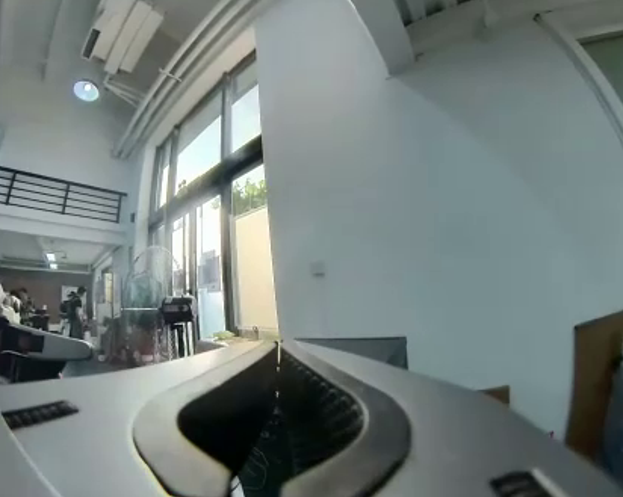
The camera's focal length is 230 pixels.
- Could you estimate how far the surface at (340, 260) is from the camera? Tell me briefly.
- Close to 1.41 m.
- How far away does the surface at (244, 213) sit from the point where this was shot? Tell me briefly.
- 2.46 m, roughly.
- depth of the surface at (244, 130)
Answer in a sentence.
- The surface at (244, 130) sits about 2.63 m away.
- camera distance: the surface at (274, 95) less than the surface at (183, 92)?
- Yep.
